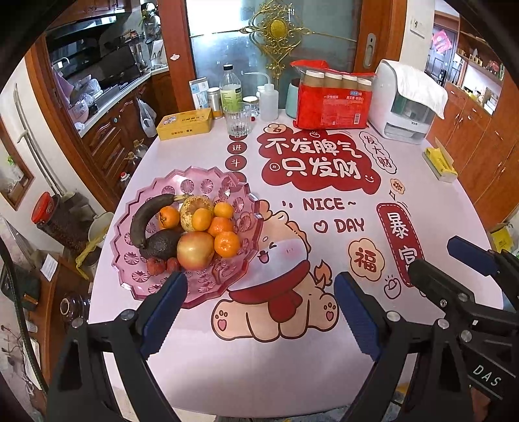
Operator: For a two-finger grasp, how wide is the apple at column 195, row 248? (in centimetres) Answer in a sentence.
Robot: The breadth of the apple at column 195, row 248 is about 5.9 cm.
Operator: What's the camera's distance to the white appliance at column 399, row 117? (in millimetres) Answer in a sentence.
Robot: Looking through the camera, the white appliance at column 399, row 117 is about 487 mm away.
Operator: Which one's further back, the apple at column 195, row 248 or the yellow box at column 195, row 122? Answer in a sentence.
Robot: Of the pair the apple at column 195, row 248 and the yellow box at column 195, row 122, the one farther out is the yellow box.
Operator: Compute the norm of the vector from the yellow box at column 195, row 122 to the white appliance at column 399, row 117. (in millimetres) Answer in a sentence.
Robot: From the yellow box at column 195, row 122 to the white appliance at column 399, row 117 it is 682 mm.
